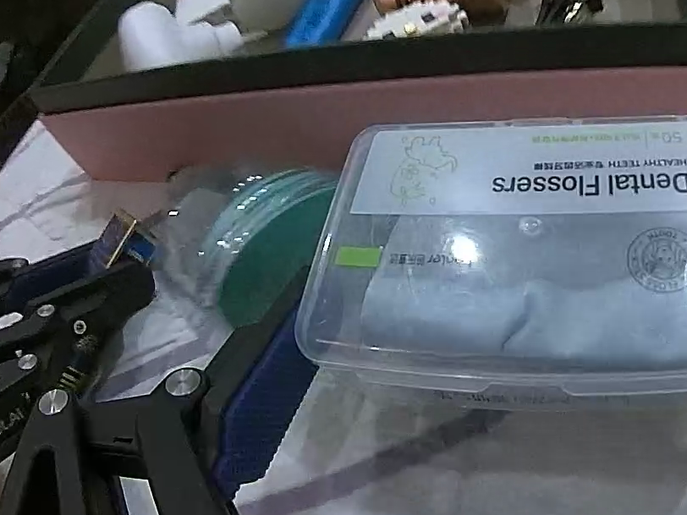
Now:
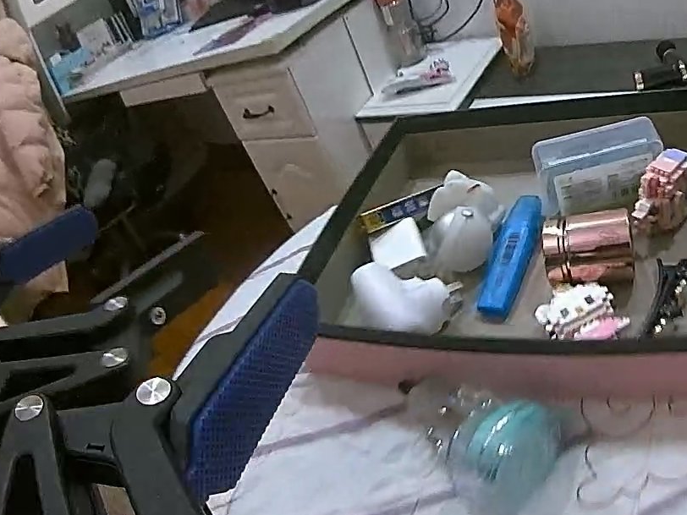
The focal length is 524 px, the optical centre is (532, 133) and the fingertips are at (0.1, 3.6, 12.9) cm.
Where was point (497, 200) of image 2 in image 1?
out of view
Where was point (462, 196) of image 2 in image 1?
out of view
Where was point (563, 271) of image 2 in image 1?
out of view
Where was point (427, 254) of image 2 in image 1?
[230, 2]
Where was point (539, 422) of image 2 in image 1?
[321, 191]
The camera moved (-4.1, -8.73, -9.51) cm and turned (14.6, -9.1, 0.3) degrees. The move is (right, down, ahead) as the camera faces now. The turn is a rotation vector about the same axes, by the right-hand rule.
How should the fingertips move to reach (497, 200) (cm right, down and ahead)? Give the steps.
Same point in image 1: out of view, so can't triangulate
Depth by eye: about 38.4 cm
Right of the camera = (x - centre x) * depth / focal length = (497 - 532) * 38.4 / 524 = -2.6 cm
Down from the camera = (y - centre y) * depth / focal length = (200 - 133) * 38.4 / 524 = 4.9 cm
Offset = (right, down, depth) - fingertips = (-2.6, 4.9, 38.4) - (0.1, 3.6, 12.9) = (-2.7, 1.3, 25.5) cm
If I closed now, would that point be between the fingertips? no
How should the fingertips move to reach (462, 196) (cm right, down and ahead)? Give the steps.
Same point in image 1: out of view, so can't triangulate
Depth by eye: about 36.3 cm
Right of the camera = (x - centre x) * depth / focal length = (462 - 532) * 36.3 / 524 = -4.8 cm
Down from the camera = (y - centre y) * depth / focal length = (196 - 133) * 36.3 / 524 = 4.4 cm
Offset = (right, down, depth) - fingertips = (-4.8, 4.4, 36.3) - (0.1, 3.6, 12.9) = (-4.9, 0.8, 23.4) cm
If I closed now, would that point be between the fingertips? no
